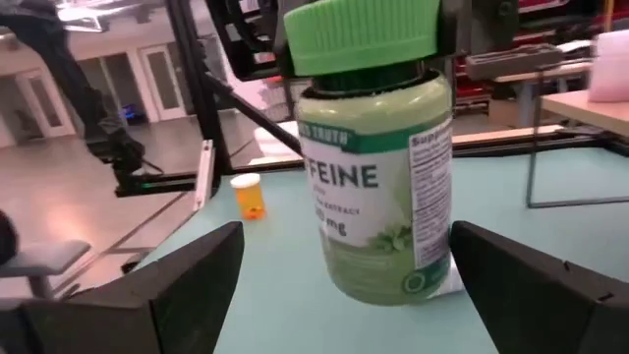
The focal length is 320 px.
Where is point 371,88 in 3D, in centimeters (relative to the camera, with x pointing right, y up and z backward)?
(1.4, 2.3, -8.2)

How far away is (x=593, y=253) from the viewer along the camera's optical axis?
1.062ft

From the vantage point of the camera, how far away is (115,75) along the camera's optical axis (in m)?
4.27

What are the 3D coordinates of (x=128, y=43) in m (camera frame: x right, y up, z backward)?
(-2.544, 1.826, -4.270)

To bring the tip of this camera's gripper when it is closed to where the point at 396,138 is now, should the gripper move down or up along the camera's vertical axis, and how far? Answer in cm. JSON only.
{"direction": "up", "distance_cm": 2.9}

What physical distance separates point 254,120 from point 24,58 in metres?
4.95

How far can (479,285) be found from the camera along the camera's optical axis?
3.56 inches

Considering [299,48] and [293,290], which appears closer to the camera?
[299,48]

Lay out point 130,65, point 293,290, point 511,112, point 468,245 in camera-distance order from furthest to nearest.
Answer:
point 130,65
point 511,112
point 293,290
point 468,245

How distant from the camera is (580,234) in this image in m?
0.35

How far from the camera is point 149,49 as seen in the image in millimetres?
4317

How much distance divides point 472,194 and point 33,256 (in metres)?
0.98

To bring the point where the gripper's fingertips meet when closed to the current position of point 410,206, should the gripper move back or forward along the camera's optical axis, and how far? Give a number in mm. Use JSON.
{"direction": "back", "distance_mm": 19}

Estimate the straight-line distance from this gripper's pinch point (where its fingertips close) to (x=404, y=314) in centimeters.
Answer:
22.2

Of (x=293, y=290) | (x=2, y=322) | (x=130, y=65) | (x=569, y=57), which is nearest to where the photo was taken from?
(x=2, y=322)

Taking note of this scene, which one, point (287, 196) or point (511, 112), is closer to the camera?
point (287, 196)

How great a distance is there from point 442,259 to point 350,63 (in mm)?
68

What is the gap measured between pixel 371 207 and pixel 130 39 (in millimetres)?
5233

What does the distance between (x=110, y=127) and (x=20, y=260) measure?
1.290ft

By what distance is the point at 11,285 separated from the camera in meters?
1.95

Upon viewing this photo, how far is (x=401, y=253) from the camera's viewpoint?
9.5 cm

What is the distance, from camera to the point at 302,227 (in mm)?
466

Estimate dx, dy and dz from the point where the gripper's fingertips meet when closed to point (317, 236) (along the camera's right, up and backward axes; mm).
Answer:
(-8, -61, -327)

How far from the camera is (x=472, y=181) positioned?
513mm

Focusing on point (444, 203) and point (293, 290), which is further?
point (293, 290)

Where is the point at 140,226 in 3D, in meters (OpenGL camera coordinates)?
(-1.410, -0.386, -2.534)

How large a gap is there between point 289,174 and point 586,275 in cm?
62.0
